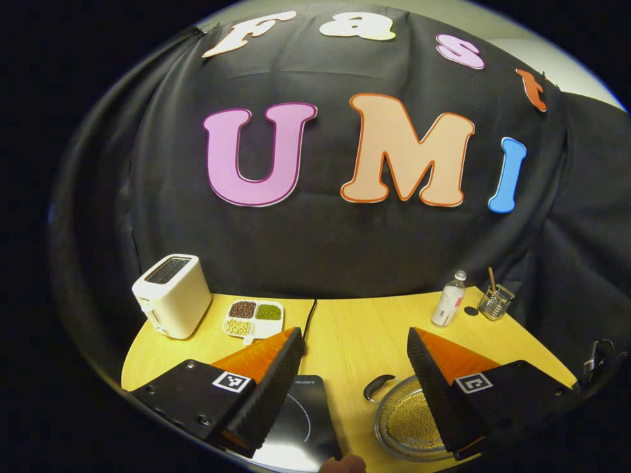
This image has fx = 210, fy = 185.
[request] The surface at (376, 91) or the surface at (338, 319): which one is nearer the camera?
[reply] The surface at (376, 91).
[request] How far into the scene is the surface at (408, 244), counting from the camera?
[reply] Approximately 52.6 centimeters.
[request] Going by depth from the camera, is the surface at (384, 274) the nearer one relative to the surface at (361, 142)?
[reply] No.
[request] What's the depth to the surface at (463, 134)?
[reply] Approximately 37.7 centimeters.
